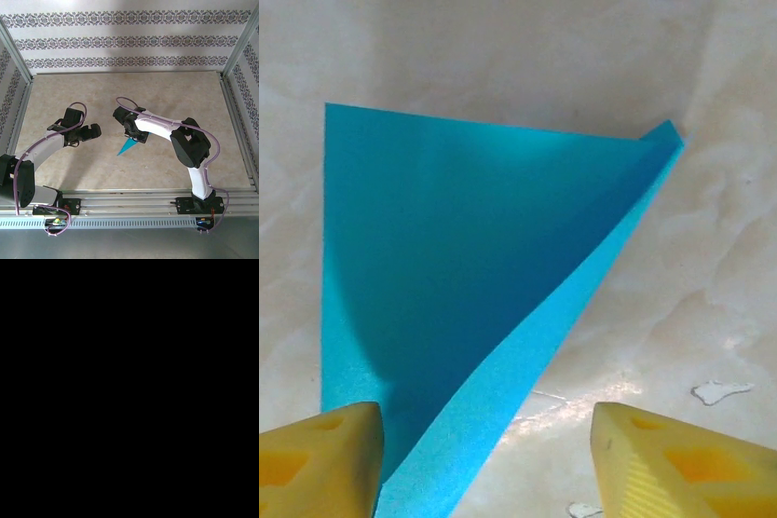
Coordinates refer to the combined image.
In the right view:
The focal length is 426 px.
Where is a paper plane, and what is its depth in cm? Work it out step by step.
Pixel: (455, 260)
Opposite edges: (486, 459), (504, 126)
Span in the image = √((504 - 486)² + (459 - 126)²) = 333 px
True span ≈ 9.2 cm
Distance from the camera = focal length × true span / span in the image = 426 × 9.2 / 333 = 11.8 cm
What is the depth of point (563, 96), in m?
0.107
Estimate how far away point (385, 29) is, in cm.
10.3
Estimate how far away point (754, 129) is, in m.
0.108
